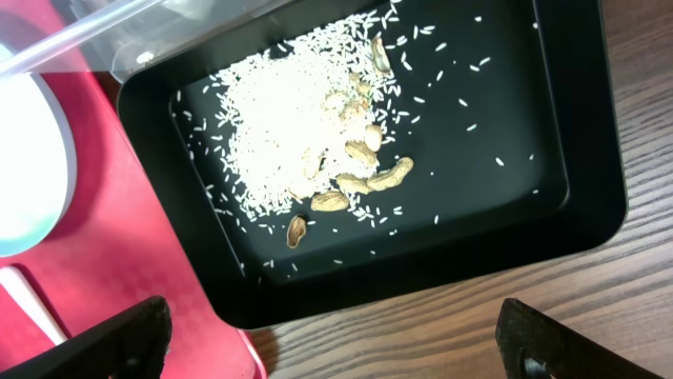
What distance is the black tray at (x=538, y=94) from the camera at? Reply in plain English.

21.3 cm or so.

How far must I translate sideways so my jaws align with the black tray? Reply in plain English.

12.8 cm right.

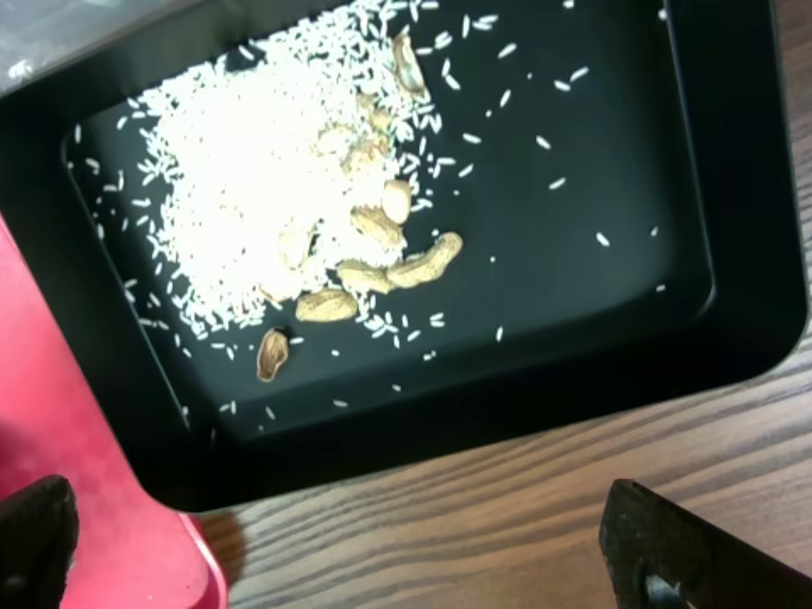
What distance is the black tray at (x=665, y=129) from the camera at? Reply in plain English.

20.9 cm or so.

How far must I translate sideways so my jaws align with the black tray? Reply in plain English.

12.5 cm right.

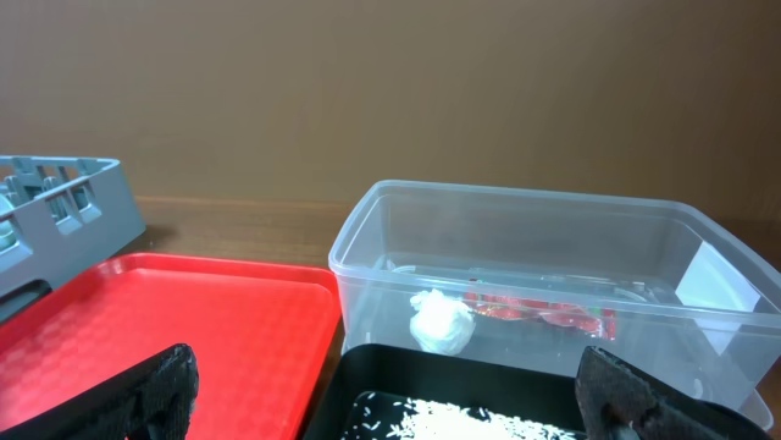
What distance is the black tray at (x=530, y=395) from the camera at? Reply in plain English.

27.8 cm or so.

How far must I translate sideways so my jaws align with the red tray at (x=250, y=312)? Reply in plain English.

13.6 cm left.

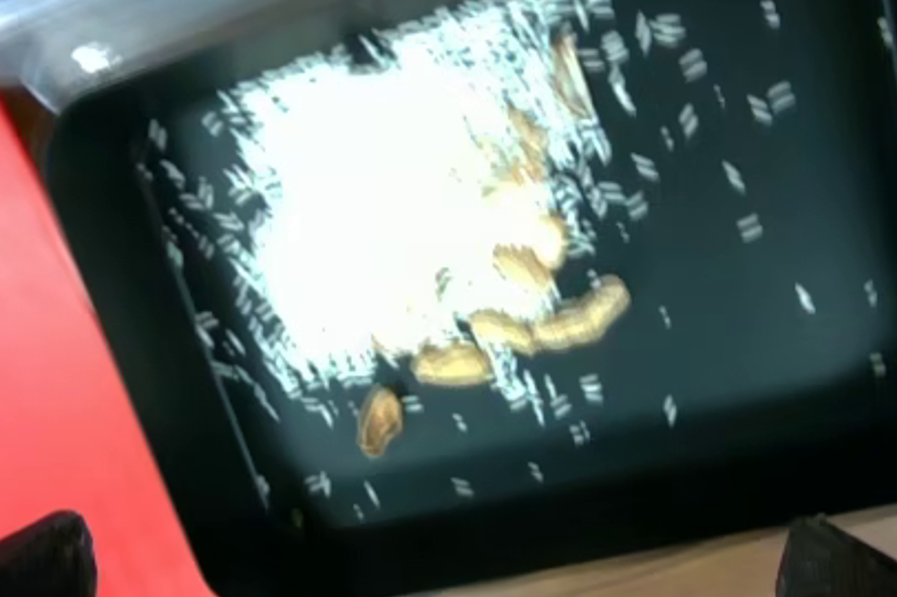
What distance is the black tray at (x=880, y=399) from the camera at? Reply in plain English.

23.7 cm or so.

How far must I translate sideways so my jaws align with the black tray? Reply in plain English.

14.7 cm right.

